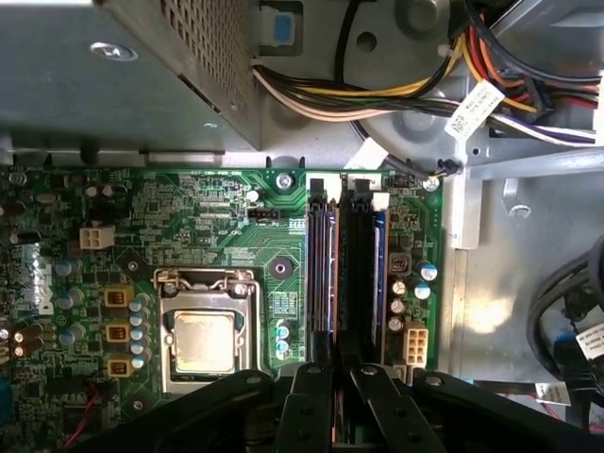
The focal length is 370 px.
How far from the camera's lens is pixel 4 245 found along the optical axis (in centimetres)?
18.8

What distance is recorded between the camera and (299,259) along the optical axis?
0.616 feet

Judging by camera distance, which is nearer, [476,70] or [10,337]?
[476,70]

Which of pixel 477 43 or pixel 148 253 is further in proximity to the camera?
pixel 148 253

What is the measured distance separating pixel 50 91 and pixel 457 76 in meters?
0.173

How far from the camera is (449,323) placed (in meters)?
0.204

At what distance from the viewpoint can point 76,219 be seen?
0.186 meters

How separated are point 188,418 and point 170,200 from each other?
4.83 inches

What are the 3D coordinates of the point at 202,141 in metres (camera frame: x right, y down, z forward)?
(-0.041, -0.037, 0.153)

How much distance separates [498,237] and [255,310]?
0.137m

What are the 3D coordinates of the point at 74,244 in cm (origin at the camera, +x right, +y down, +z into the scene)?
(-11.4, 0.7, 18.4)

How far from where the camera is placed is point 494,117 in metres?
0.168

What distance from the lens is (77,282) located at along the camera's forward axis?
0.189 meters

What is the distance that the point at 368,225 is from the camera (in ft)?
0.536

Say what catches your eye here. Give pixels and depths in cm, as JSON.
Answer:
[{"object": "pale power connector", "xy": [414, 342], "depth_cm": 18.2}, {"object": "CPU socket", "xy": [203, 335], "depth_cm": 18.8}]

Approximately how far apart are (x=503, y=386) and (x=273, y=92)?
0.599 ft

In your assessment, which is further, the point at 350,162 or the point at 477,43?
the point at 350,162

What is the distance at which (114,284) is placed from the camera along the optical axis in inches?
7.40
